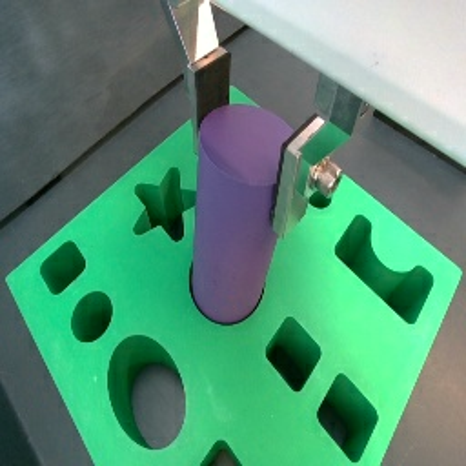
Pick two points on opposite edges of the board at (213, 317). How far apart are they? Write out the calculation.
Real span ≈ 26.0 cm
Endpoints: (32, 256), (413, 386)
Span in the image = √((413 - 32)² + (386 - 256)²) = 403 px
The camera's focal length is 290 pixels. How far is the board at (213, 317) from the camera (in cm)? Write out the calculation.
Distance from the camera = focal length × real span / span in the image = 290 × 26.0 / 403 = 18.7 cm
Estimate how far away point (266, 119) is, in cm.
15.1
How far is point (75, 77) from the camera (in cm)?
30.3
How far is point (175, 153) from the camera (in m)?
0.248
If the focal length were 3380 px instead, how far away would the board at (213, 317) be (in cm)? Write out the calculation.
Distance from the camera = focal length × real span / span in the image = 3380 × 26.0 / 403 = 218.1 cm
